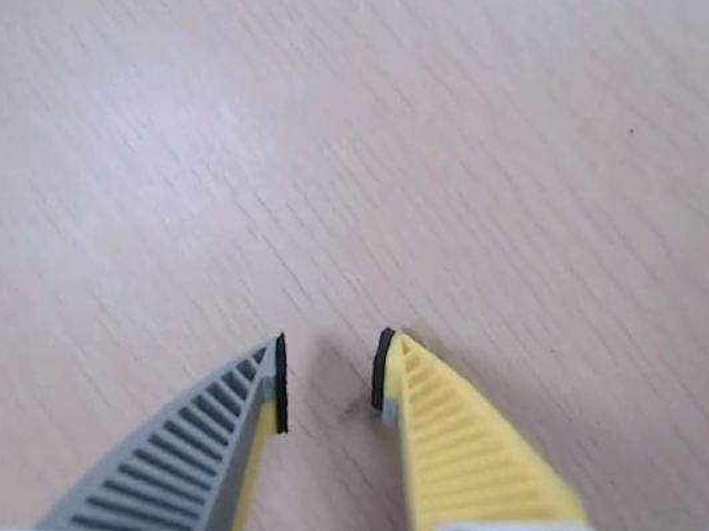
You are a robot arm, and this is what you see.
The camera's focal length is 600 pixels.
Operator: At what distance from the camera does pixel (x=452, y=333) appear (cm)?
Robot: About 12.7 centimeters.
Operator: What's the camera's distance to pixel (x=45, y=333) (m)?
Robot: About 0.138 meters.
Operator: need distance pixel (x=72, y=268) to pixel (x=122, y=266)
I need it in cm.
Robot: About 1.3 centimeters.
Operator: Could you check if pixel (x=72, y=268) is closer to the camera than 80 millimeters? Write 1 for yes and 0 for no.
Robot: 0
